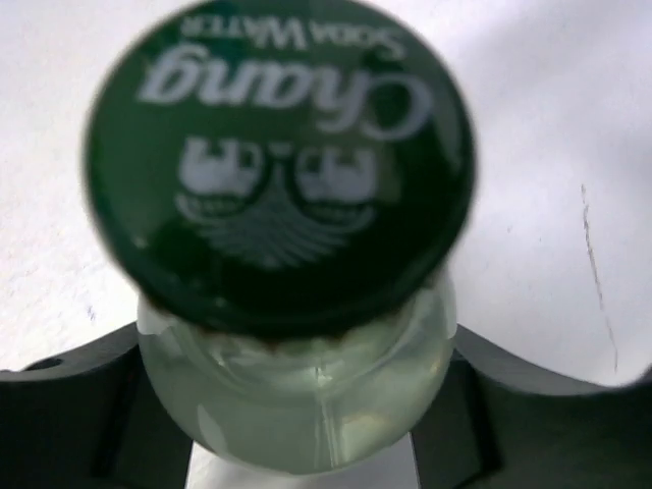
1. Could you check if the spot at pixel (476,17) is closer to the camera than 17cm?
no
2. what is distance between the spot at pixel (46,308) and the spot at pixel (41,20)
17.4cm
3. Report the point-to-point distance between the spot at pixel (476,17) and the spot at pixel (492,119).
8.0cm
